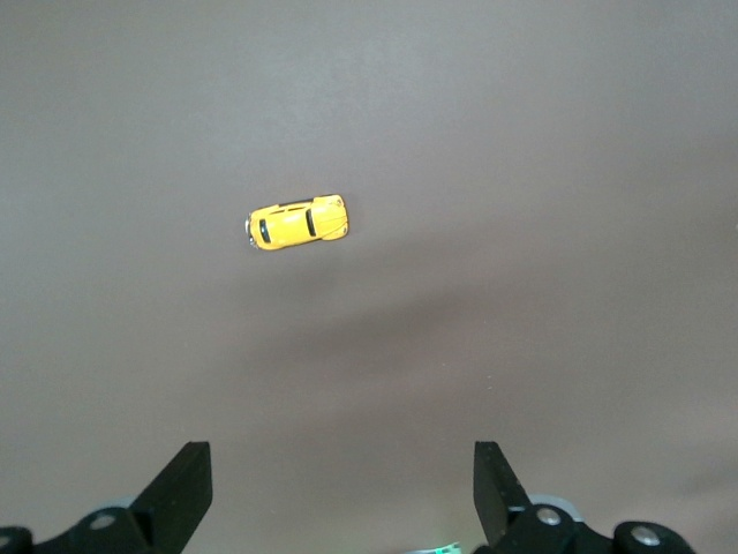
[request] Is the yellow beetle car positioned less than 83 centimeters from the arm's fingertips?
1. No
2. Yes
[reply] 2. Yes
